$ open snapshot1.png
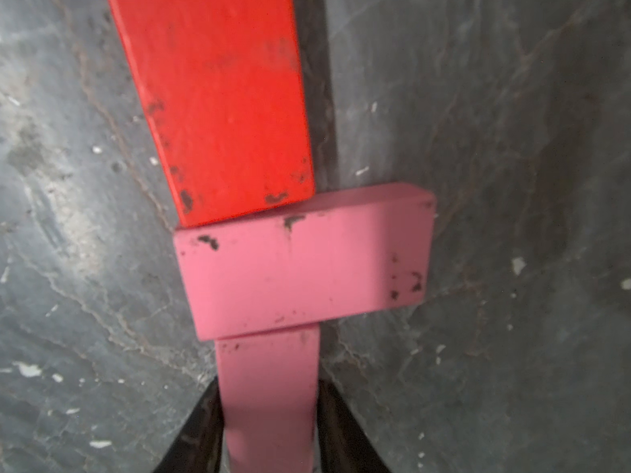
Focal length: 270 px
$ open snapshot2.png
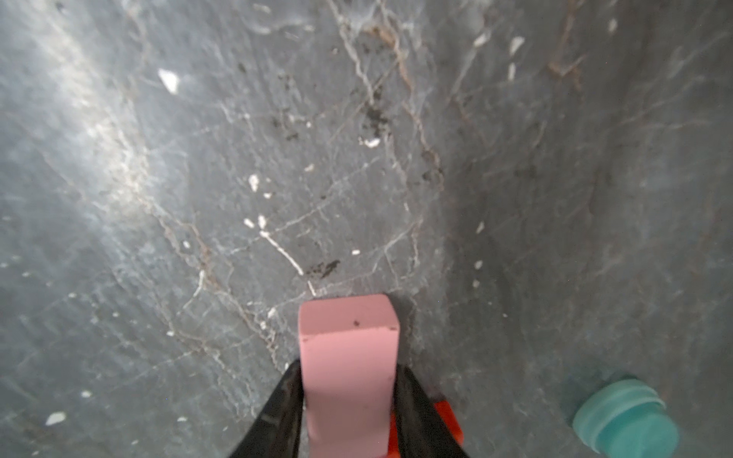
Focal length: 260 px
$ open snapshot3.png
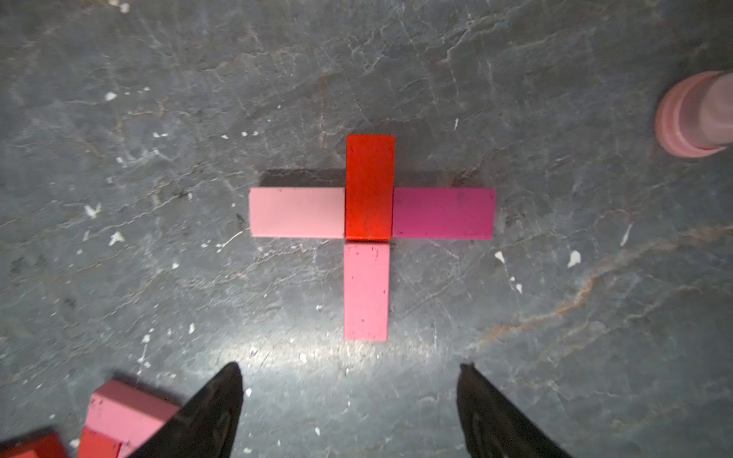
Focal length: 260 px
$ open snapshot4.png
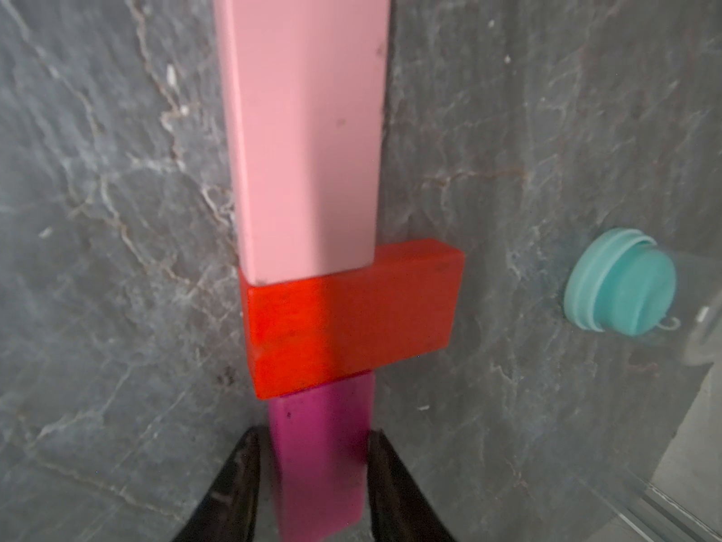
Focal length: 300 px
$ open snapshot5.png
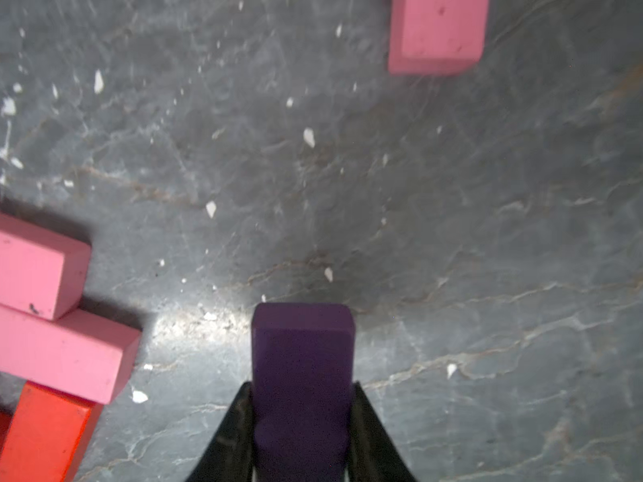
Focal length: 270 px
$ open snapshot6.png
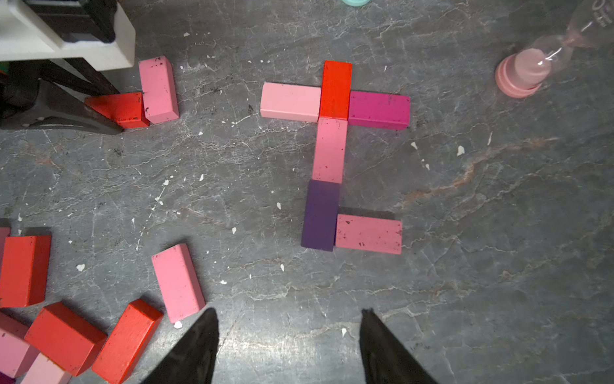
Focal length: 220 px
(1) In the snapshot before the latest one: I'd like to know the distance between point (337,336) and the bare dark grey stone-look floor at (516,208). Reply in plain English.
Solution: The distance separating point (337,336) and the bare dark grey stone-look floor at (516,208) is roughly 106 mm.
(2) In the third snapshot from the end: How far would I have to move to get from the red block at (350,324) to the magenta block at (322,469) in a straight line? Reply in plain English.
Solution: The vector from the red block at (350,324) to the magenta block at (322,469) has a length of 44 mm.
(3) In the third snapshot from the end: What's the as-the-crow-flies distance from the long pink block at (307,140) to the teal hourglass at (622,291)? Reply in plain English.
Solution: As the crow flies, the long pink block at (307,140) to the teal hourglass at (622,291) is 137 mm.
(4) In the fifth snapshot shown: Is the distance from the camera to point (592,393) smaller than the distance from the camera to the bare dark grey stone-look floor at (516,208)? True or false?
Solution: False
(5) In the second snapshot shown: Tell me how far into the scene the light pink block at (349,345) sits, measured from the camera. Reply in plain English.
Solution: The camera sees the light pink block at (349,345) at a depth of 76 mm.
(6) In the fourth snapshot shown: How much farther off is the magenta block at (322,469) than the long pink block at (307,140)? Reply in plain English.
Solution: The magenta block at (322,469) is farther from the camera than the long pink block at (307,140) by 30 mm.
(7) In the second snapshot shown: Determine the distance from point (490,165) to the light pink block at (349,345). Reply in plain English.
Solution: The Euclidean distance from point (490,165) to the light pink block at (349,345) measures 68 mm.
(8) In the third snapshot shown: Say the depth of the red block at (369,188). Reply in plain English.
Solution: The z-distance from the camera to the red block at (369,188) is 155 mm.
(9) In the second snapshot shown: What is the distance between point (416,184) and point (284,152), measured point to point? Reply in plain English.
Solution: The 3D distance between point (416,184) and point (284,152) comes to 40 mm.
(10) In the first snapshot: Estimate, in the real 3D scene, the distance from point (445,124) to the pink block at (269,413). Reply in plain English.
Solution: The distance of point (445,124) from the pink block at (269,413) is about 90 mm.
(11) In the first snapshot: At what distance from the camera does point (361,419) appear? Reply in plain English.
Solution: Seen from the camera, point (361,419) lies at a depth of 116 mm.
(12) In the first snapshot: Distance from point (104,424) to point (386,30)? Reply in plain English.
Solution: The straight-line distance between point (386,30) and point (104,424) is 142 mm.
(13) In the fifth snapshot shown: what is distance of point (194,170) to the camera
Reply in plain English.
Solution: The distance from the camera to point (194,170) is 111 mm.
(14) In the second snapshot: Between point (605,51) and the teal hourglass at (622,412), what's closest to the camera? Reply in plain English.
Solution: Of point (605,51) and the teal hourglass at (622,412), the lower depth value goes to point (605,51).
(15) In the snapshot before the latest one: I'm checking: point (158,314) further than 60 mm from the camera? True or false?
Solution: True
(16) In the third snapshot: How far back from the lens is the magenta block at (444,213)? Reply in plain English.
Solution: Seen from the camera, the magenta block at (444,213) lies at a depth of 155 mm.
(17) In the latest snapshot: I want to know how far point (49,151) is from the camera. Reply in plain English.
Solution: Measured from the camera, point (49,151) is 218 mm away.
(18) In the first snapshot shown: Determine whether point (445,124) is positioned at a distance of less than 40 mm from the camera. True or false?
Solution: False
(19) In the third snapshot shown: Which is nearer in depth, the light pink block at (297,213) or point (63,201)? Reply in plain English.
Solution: In the depth comparison of the light pink block at (297,213) and point (63,201), the closer one is the light pink block at (297,213).
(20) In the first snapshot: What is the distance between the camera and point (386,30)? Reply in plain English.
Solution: The distance between the lens and point (386,30) is 67 mm.
